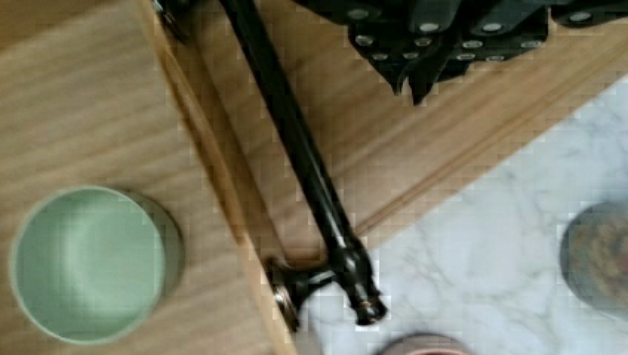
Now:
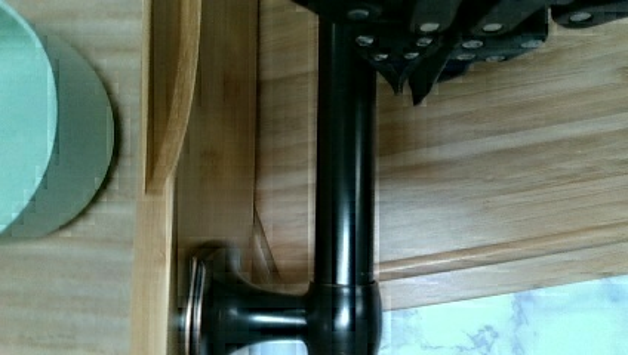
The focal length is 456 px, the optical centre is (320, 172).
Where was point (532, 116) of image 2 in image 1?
[381, 126]
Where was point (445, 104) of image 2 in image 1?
[333, 139]
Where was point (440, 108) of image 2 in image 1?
[332, 143]
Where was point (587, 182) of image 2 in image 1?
[424, 149]
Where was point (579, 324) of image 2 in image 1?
[457, 224]
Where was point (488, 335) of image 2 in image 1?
[412, 252]
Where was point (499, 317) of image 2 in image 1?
[414, 240]
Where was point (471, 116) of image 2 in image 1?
[350, 139]
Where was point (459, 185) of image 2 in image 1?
[360, 179]
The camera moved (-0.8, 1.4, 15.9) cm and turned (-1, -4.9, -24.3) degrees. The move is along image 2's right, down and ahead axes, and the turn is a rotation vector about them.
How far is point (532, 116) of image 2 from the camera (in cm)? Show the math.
In image 1: (381, 126)
Lens distortion: small
Without the rotation = (381, 126) rotated by (1, 4.9, 24.3) degrees = (436, 155)
Shift in x = 436 - 532 = -96 px
Pixels from centre = 436 - 320 = 116 px
Depth = (focal length × move right - pixels from centre × move ahead) / shift = (456 × (-0.8) - 116 × 15.9) / (-96) = (-364.8 - 1844.4) / (-96) = -2209.2 / (-96) = 23.0 cm
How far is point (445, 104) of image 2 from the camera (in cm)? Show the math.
In image 1: (333, 139)
Lens distortion: small
Without the rotation = (333, 139) rotated by (1, 4.9, 24.3) degrees = (385, 147)
Shift in x = 385 - 445 = -60 px
Pixels from centre = 385 - 320 = 65 px
Depth = (focal length × move right - pixels from centre × move ahead) / shift = (456 × (-0.8) - 65 × 15.9) / (-60) = (-364.8 - 1033.5) / (-60) = -1398.3 / (-60) = 23.3 cm
